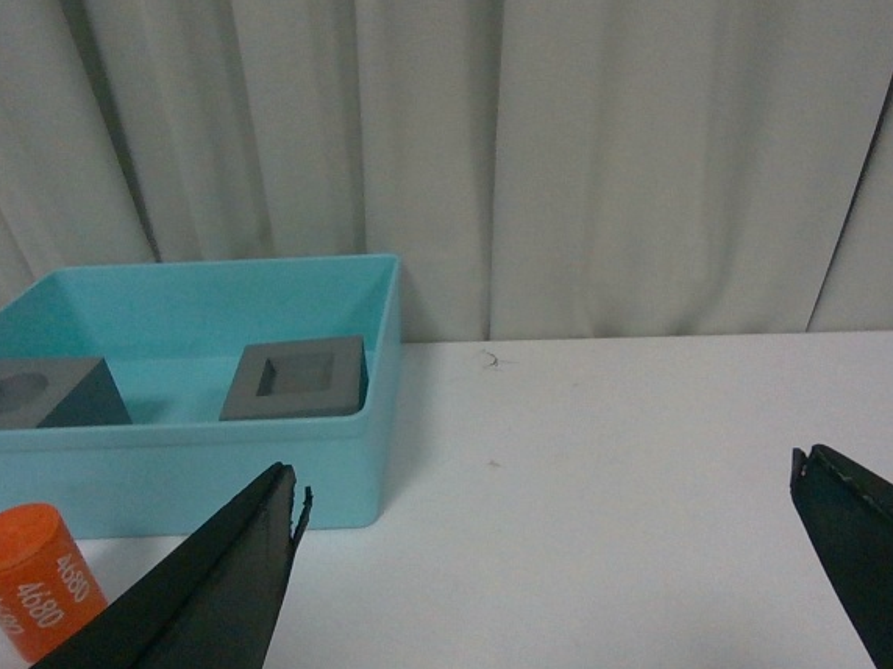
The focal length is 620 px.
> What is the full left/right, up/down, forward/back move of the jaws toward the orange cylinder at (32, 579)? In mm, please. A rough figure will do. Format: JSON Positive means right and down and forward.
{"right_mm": -233, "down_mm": 199, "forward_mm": 131}
